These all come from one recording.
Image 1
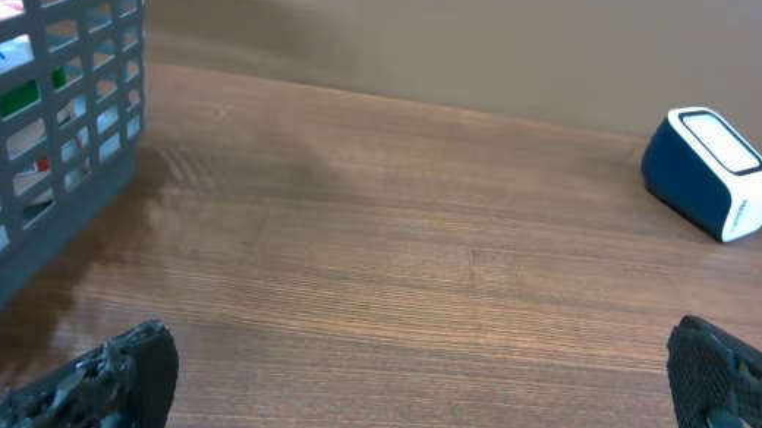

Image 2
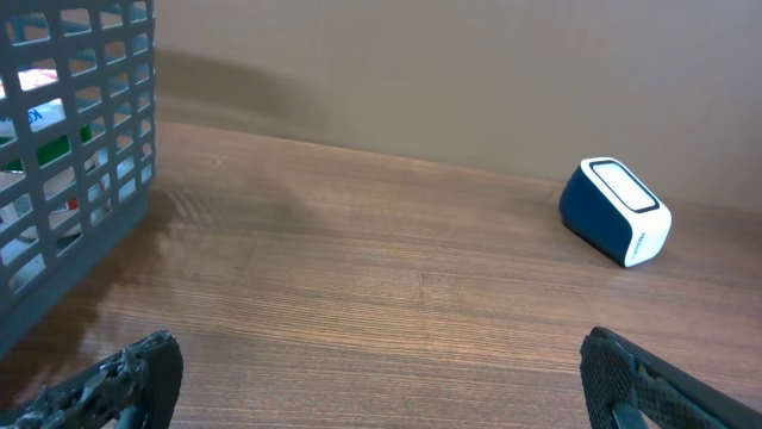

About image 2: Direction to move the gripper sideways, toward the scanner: right.
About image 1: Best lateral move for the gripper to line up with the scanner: right.
